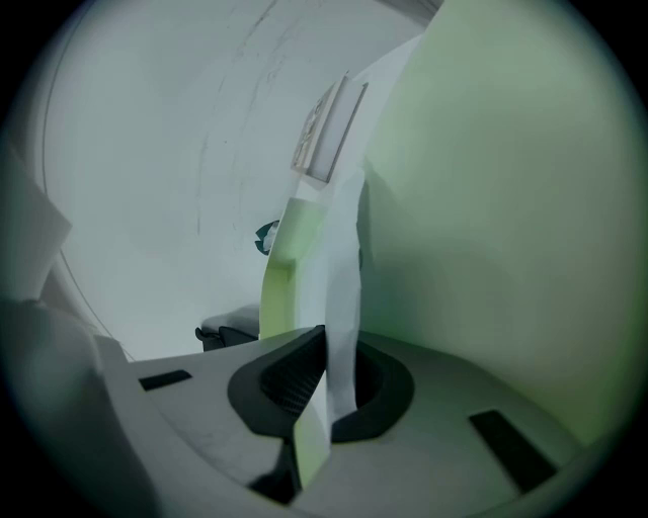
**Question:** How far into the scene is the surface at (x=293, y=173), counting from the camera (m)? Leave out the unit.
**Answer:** 0.450

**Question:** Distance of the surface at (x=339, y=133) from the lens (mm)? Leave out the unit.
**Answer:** 183

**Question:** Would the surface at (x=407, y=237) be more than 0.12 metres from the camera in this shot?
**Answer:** No.

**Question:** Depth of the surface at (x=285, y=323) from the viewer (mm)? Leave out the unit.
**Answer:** 281

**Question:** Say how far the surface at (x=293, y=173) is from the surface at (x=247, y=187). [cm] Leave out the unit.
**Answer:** 15.3

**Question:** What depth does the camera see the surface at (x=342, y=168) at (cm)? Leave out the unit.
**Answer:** 18.6

